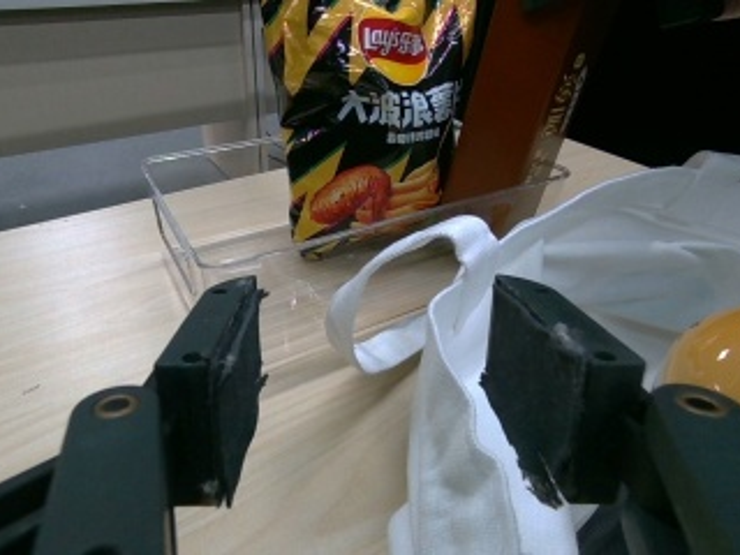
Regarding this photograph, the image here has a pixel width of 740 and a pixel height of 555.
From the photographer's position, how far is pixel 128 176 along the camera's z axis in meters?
1.880

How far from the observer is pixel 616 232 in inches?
10.86

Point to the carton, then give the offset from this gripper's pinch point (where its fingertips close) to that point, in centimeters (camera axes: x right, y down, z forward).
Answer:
(521, 93), offset (8.5, -11.4, 18.2)

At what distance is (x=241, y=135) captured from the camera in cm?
167.2

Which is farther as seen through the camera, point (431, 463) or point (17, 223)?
point (17, 223)

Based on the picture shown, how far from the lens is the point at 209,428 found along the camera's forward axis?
0.071 meters

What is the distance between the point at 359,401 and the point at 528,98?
0.646ft

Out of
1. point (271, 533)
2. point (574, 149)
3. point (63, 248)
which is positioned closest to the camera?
point (271, 533)

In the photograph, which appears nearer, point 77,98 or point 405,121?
point 405,121

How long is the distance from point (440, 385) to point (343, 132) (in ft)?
0.701

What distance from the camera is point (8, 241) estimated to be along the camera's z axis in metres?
0.376

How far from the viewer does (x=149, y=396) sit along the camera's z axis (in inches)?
2.65

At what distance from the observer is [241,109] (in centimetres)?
157.2

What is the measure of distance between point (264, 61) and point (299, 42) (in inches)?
53.65

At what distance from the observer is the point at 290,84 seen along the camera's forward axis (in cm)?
31.2

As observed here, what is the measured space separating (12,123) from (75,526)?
1.527 metres

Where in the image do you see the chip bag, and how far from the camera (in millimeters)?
(371, 105), 311 millimeters

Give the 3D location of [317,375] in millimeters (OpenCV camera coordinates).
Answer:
(-30, 56, 285)

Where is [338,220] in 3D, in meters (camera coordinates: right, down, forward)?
(-0.022, -0.039, 0.350)
